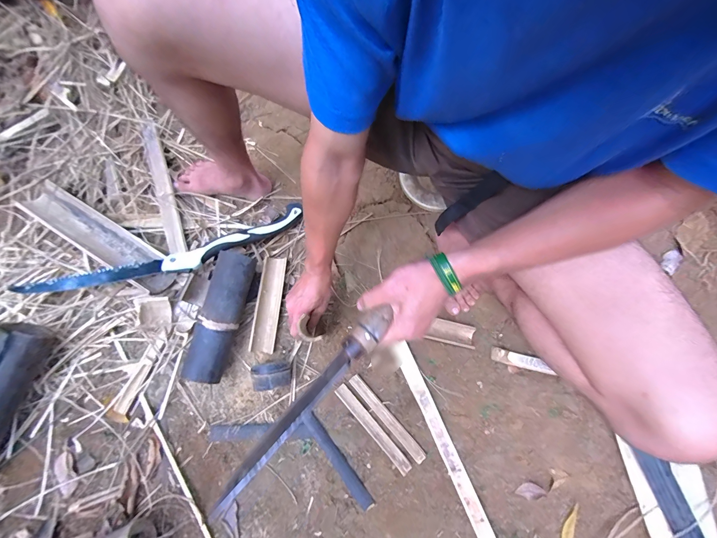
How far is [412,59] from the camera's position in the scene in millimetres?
272

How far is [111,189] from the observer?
755 mm

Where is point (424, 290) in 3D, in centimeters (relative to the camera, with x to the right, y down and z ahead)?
(7.3, 2.4, 34.5)

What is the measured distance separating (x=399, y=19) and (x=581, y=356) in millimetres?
396

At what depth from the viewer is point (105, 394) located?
0.676 meters

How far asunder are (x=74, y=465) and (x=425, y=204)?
3.127ft

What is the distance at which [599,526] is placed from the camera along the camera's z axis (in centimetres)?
64.2

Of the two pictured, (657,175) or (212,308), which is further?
(212,308)

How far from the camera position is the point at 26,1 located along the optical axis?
881 mm

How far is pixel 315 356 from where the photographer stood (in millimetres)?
723

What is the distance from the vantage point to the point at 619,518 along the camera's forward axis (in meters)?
0.638

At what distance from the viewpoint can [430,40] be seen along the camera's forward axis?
243 millimetres

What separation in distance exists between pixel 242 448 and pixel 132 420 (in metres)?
0.242

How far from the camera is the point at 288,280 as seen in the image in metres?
0.746

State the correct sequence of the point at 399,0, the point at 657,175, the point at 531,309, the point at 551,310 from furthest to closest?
the point at 531,309 > the point at 551,310 > the point at 657,175 > the point at 399,0

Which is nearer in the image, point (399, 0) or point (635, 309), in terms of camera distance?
point (399, 0)

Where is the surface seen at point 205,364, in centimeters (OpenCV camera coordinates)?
(-30.9, 19.2, 63.1)

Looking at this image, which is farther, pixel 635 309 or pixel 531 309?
pixel 531 309

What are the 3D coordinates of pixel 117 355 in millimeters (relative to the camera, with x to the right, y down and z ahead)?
(-532, 190, 692)

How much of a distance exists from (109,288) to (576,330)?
0.875 metres

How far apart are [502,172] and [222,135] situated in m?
0.445

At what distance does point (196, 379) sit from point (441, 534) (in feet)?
1.928

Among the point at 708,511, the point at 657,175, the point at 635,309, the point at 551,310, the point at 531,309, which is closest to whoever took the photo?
the point at 657,175
